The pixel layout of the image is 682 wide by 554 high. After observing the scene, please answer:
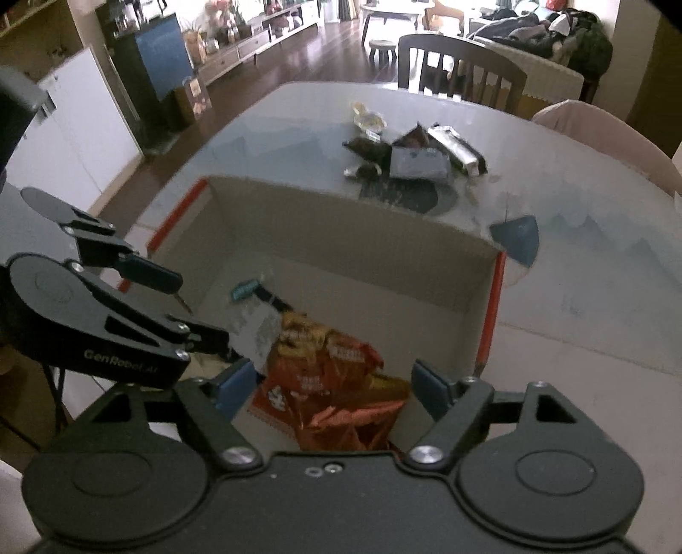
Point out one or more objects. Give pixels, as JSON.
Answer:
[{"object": "shiny red Oreo bag", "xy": [345, 422]}]

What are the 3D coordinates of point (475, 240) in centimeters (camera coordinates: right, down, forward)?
(10.4, -3.9, 21.9)

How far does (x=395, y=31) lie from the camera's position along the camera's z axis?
2.552 meters

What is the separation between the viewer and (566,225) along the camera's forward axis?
357 millimetres

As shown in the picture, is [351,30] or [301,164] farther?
[351,30]

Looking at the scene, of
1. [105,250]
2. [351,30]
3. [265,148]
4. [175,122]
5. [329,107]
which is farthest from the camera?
[351,30]

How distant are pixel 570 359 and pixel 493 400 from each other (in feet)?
0.919

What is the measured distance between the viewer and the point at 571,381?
0.259 metres

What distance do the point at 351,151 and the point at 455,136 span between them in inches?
6.60

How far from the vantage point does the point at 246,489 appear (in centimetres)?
4.8

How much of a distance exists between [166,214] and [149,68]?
1957mm

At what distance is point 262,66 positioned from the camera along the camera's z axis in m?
2.474

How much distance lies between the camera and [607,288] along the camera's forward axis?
1.000 feet

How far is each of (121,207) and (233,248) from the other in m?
1.749

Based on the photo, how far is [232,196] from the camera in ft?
0.953

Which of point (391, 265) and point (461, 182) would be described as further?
point (461, 182)

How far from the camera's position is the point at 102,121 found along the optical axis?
1.317 metres

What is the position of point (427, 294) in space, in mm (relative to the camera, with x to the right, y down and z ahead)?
(88, 1, 301)
